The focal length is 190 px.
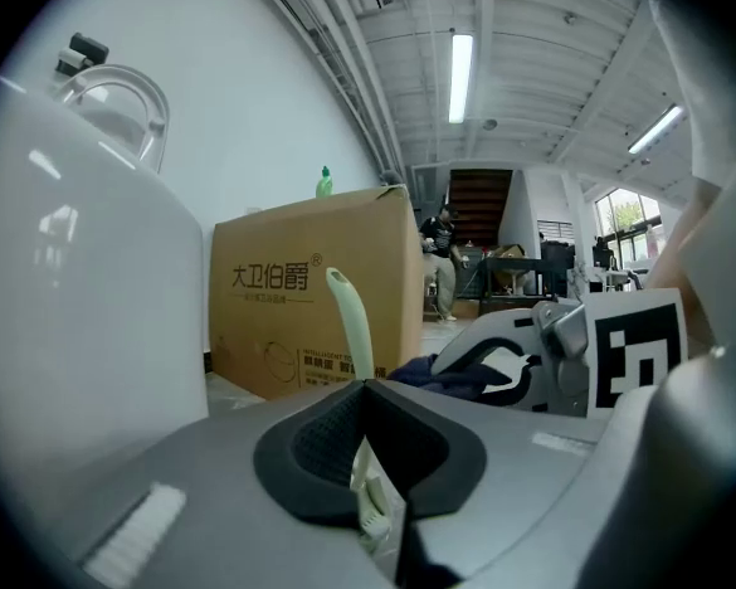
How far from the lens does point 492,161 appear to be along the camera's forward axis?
7.910 feet

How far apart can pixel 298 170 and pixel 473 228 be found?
4.080 metres

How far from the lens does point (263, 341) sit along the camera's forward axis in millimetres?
540

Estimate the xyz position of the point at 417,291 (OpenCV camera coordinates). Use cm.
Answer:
(14.7, -0.9, 55.8)

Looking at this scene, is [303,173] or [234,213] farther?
[303,173]

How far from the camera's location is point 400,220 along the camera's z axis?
41.8 cm

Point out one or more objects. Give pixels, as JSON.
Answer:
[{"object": "bristles", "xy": [370, 502]}]

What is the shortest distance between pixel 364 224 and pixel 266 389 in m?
0.598

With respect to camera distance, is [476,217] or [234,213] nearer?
[234,213]

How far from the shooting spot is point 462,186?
320.2cm

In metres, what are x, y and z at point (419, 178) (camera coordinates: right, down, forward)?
(0.984, -2.195, 3.162)

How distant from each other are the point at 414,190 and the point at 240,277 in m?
4.041

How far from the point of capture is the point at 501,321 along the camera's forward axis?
0.137 meters

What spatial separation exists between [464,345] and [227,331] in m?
0.766

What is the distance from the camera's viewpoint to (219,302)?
0.619 meters

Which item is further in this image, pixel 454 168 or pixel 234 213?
pixel 454 168

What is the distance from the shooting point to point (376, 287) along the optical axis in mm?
435

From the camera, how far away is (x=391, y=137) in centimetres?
205.1
